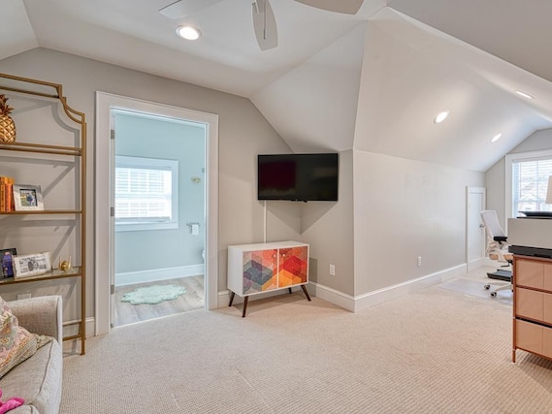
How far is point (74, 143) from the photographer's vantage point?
8.73ft

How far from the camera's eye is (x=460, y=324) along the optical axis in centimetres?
289

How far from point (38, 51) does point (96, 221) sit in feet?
4.94

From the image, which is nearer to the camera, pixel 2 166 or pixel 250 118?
pixel 2 166

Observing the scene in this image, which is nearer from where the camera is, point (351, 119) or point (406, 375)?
point (406, 375)

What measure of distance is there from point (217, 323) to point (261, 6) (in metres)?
2.78

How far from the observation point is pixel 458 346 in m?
2.44

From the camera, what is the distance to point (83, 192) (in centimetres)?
247

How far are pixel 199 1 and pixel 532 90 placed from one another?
2.73m

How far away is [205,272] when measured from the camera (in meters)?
3.39

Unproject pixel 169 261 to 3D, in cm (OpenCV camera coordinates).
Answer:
(-176, 90, 484)

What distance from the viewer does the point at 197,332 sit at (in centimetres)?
282

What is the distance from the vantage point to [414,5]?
1624 millimetres

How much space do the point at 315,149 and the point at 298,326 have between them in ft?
7.00

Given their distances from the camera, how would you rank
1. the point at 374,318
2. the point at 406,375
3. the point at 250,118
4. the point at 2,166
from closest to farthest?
the point at 406,375
the point at 2,166
the point at 374,318
the point at 250,118

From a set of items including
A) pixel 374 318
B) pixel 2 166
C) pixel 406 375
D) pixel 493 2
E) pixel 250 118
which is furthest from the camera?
pixel 250 118

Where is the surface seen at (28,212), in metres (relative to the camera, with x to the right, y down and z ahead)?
(-1.85, 0.04, 2.25)

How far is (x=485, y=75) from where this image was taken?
252 cm

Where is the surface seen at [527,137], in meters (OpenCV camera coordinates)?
(4.55, -1.26, 4.94)

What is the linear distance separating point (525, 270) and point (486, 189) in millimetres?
4129

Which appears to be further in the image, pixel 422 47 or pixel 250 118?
pixel 250 118

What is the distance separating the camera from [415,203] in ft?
13.1

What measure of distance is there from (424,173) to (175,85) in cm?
352
